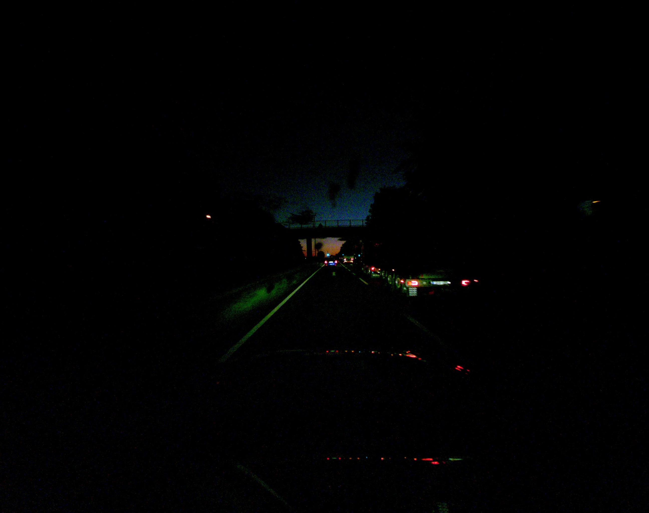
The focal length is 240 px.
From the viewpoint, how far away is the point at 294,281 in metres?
13.6

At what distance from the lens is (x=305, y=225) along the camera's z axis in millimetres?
35763

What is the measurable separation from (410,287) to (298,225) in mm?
29451

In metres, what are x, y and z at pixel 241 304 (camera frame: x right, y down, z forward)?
(-2.10, 1.16, 5.83)

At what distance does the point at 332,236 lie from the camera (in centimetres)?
3967

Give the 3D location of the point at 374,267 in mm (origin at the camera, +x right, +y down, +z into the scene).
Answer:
(2731, 762, 14536)

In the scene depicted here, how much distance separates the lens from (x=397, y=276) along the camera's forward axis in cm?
905

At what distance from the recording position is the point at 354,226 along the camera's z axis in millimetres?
35349

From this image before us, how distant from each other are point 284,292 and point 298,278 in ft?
16.0

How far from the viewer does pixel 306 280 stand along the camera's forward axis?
14.9 m

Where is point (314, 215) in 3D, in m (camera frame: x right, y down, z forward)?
(-3.37, -8.95, 55.13)

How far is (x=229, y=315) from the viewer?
198 inches

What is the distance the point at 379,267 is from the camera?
12614 millimetres

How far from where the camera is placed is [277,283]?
8776 millimetres
